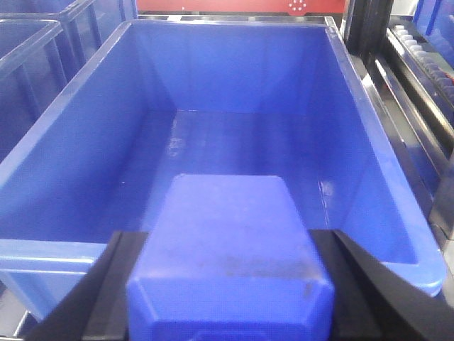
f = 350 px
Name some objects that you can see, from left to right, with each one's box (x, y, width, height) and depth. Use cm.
1. large blue plastic bin: [0, 21, 445, 274], 66.6 cm
2. large blue plastic bin: [0, 20, 67, 142], 53.3 cm
3. large blue plastic bin: [414, 0, 40, 67], 91.5 cm

